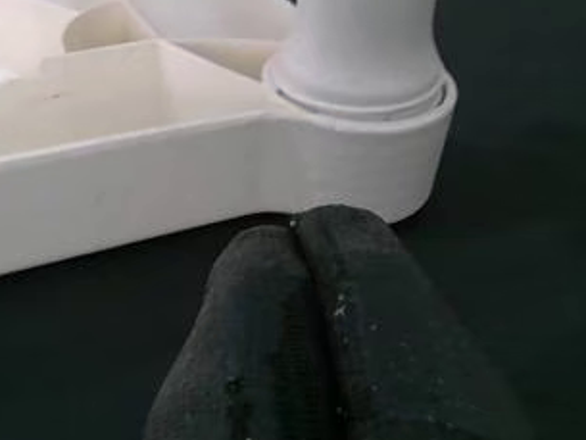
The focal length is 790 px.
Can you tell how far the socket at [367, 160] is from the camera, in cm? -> I'd say 20.2 cm.
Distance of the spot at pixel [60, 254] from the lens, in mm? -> Close to 194 mm.
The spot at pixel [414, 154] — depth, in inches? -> Around 8.1 in.
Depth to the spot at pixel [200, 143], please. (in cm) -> Around 19.2 cm.
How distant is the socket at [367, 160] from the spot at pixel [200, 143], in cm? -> ~4.3 cm
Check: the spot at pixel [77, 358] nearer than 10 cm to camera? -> no
